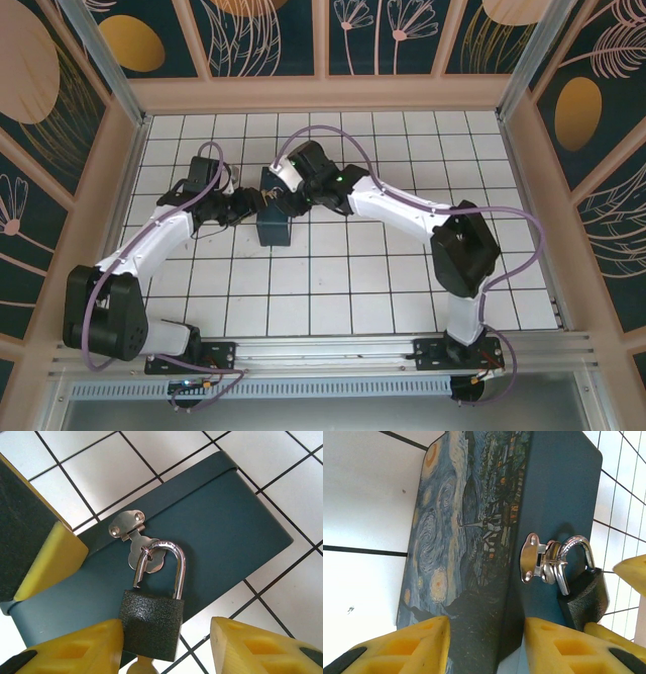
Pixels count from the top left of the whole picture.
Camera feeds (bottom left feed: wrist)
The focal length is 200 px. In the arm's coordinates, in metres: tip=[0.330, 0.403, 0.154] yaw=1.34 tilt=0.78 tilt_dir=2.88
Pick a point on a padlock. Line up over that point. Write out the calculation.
Padlock: at (152, 621)
Spot straight below the gripper: (165, 628)
Offset right in the picture ≈ -0.006 m
Offset up in the picture ≈ 0.004 m
Picture right, in the arm's axes = (cos(yaw), sin(yaw)) = (cos(1.34), sin(1.34)) = (0.229, 0.973)
Picture up, in the arm's axes = (-sin(yaw), cos(yaw)) = (-0.973, 0.229)
Move = offset right × picture right + offset up × picture up = -0.006 × (0.229, 0.973) + 0.004 × (-0.973, 0.229) = (-0.005, -0.005) m
Target = tip + move = (0.330, 0.403) + (-0.005, -0.005) = (0.325, 0.398) m
Length of the move = √((-0.005)² + (-0.005)²) = 0.007 m
Lined up to begin with (within 0.02 m)? 0.007 < 0.02, so yes
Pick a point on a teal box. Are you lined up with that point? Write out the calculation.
Teal box: at (217, 527)
Spot straight below the gripper: (165, 628)
Offset right in the picture ≈ 0.031 m
Offset up in the picture ≈ 0.055 m
Picture right, in the arm's axes = (cos(yaw), sin(yaw)) = (cos(1.34), sin(1.34)) = (0.229, 0.973)
Picture up, in the arm's axes = (-sin(yaw), cos(yaw)) = (-0.973, 0.229)
Move = offset right × picture right + offset up × picture up = 0.031 × (0.229, 0.973) + 0.055 × (-0.973, 0.229) = (-0.046, 0.043) m
Target = tip + move = (0.330, 0.403) + (-0.046, 0.043) = (0.284, 0.446) m
Length of the move = √((-0.046)² + 0.043²) = 0.063 m
Lined up (within 0.02 m)? 0.063 ≥ 0.02, so no
